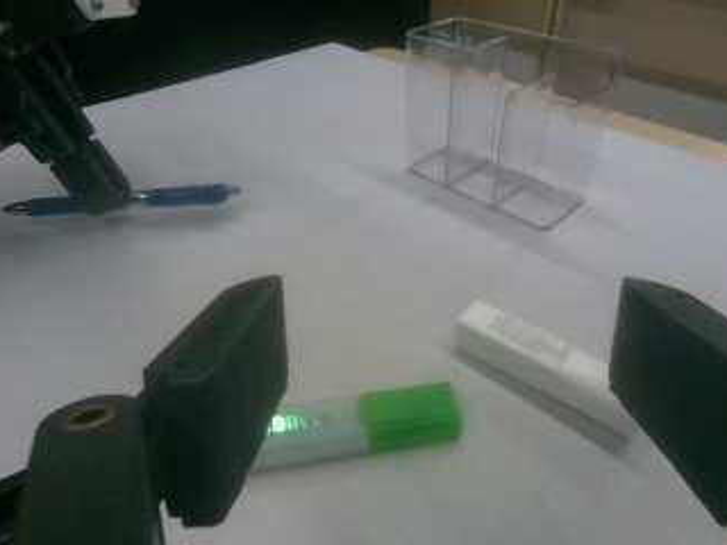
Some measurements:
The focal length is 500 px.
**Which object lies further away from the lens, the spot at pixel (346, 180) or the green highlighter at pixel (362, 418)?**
I think the spot at pixel (346, 180).

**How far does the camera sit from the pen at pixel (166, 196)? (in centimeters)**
Looks like 33.9 cm.

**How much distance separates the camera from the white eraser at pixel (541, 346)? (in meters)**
0.213 m from the camera.

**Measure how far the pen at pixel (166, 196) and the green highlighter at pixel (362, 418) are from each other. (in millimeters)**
~220 mm

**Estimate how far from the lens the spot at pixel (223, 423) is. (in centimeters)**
Approximately 7.0 cm.

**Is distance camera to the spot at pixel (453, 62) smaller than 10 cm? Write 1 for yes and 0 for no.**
0

